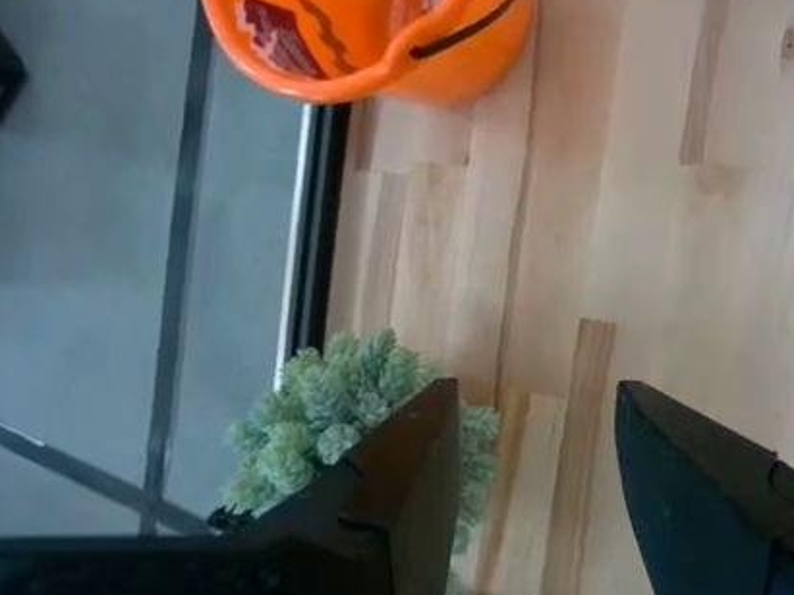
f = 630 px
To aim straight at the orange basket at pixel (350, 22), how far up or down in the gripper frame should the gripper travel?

Up 85 mm

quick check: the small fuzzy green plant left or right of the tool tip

Left

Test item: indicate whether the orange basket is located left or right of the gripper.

Left

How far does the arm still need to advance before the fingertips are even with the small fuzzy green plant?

194 mm

